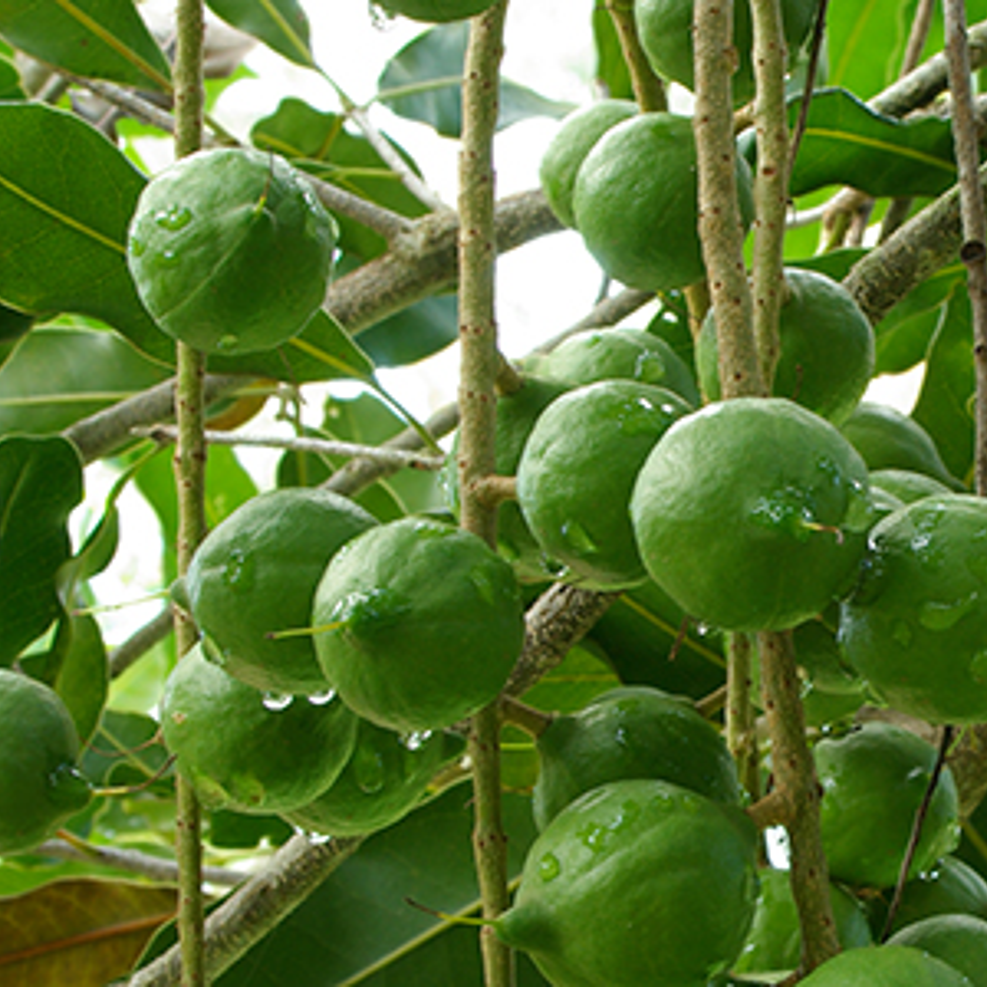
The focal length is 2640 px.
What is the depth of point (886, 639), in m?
0.311
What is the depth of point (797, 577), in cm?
30.1
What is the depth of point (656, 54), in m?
0.406
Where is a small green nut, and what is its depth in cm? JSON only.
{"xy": [231, 251], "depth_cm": 34.0}
